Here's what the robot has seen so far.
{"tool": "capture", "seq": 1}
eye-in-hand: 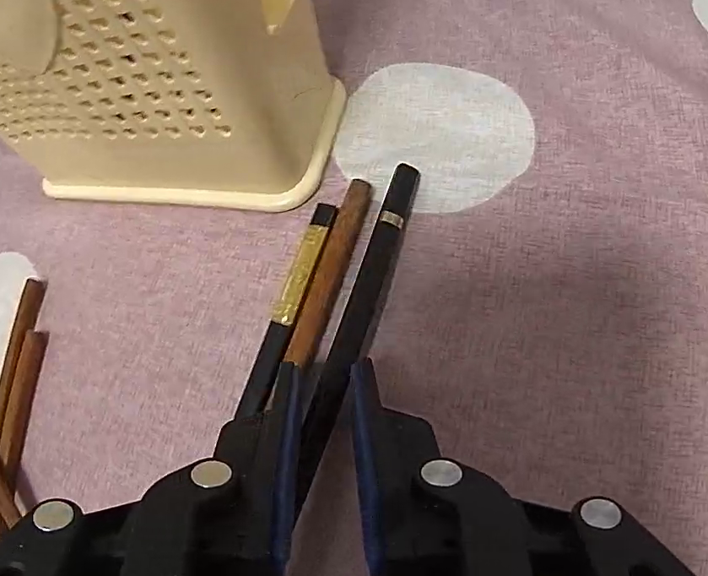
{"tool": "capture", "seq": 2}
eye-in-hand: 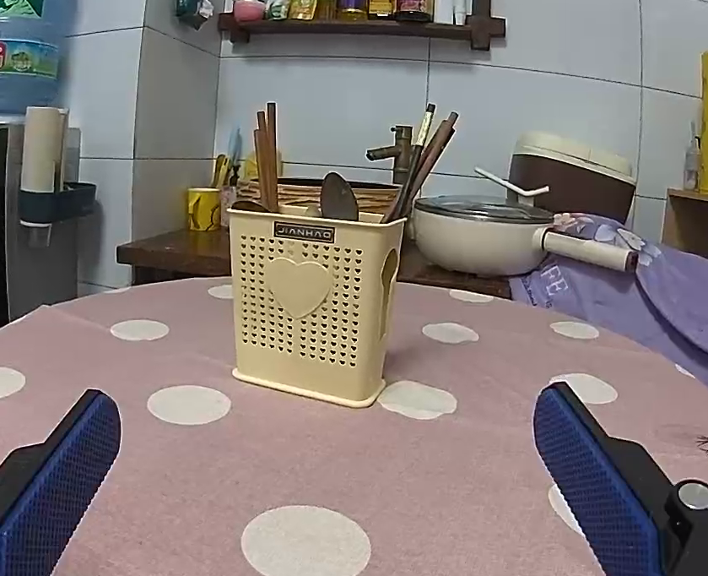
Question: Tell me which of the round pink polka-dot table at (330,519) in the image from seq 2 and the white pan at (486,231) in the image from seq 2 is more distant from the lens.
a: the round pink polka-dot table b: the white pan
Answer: b

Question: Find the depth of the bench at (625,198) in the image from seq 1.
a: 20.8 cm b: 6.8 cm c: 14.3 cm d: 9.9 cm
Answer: c

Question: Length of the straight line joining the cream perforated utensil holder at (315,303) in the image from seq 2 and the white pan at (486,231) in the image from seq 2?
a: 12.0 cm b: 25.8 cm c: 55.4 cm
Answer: c

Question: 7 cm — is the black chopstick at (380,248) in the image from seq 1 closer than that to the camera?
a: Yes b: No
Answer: b

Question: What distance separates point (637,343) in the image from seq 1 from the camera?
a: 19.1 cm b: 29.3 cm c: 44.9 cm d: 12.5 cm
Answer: d

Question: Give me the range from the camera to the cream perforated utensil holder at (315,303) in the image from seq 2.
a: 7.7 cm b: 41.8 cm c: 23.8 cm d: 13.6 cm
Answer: b

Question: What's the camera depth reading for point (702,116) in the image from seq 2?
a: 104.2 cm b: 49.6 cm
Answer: a

